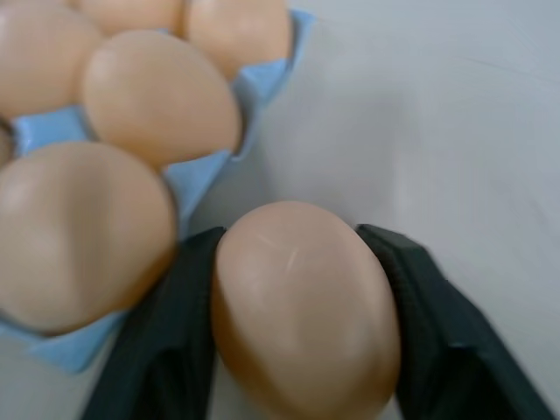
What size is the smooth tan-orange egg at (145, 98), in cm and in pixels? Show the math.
True span ≈ 3.6 cm
Opposite edges: (86, 112), (225, 80)
Span in pixels = √((225 − 86)² + (112 − 80)²) = 143 px
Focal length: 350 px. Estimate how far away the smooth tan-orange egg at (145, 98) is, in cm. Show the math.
Depth = focal length × true span ÷ span in pixels = 350 × 3.6 ÷ 143 = 8.8 cm
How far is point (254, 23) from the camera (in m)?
0.11
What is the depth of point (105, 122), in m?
0.08
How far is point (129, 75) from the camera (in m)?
0.08
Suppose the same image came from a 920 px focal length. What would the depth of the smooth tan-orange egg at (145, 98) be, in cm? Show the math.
Depth = focal length × true span ÷ span in pixels = 920 × 3.6 ÷ 143 = 23.2 cm
